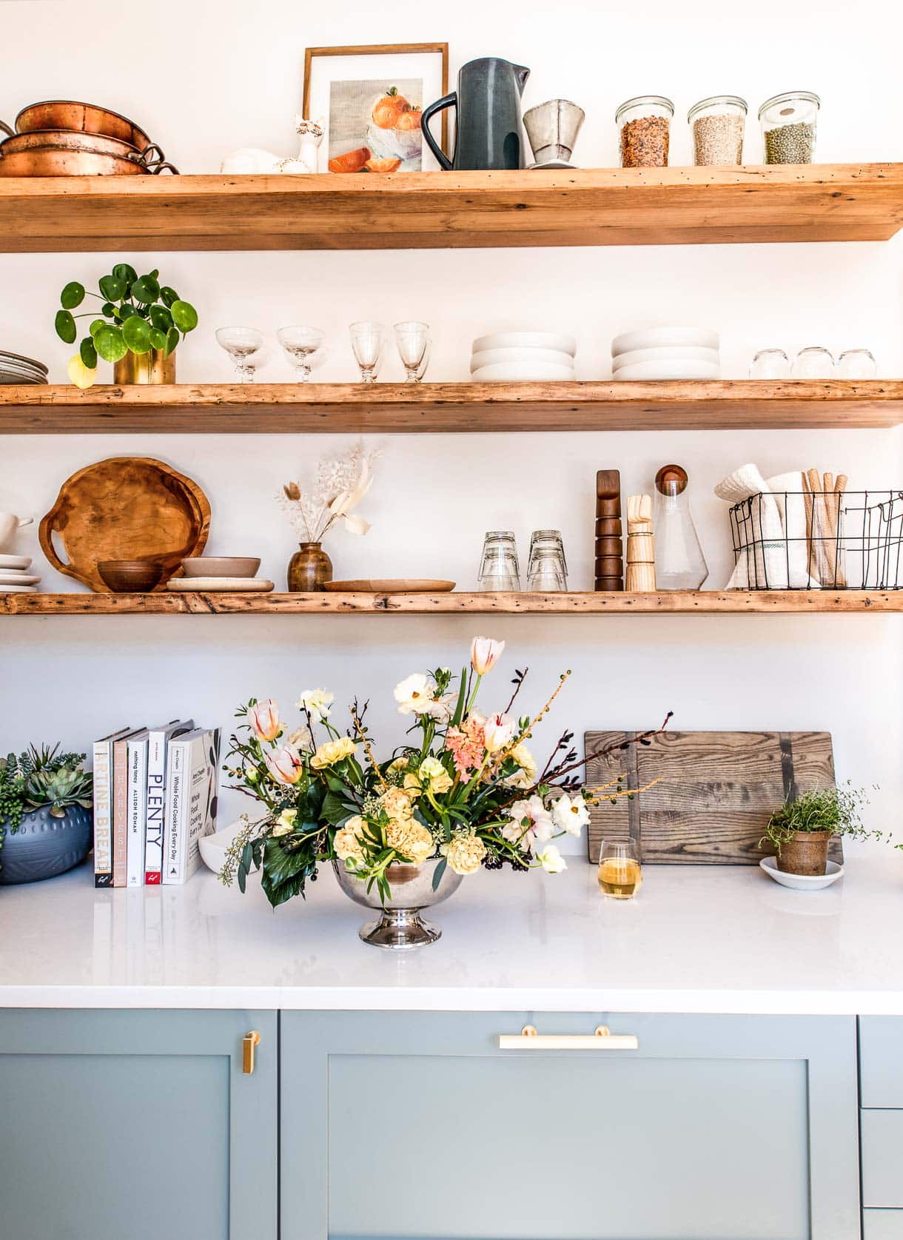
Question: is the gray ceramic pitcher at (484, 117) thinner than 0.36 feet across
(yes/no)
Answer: no

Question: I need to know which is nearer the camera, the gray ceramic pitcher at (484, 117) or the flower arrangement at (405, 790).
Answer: the flower arrangement

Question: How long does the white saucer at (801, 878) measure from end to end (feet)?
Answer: roughly 0.5 feet

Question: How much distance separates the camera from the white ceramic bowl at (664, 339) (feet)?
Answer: roughly 6.3 feet

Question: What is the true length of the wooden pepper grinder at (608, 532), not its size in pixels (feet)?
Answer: roughly 0.7 feet

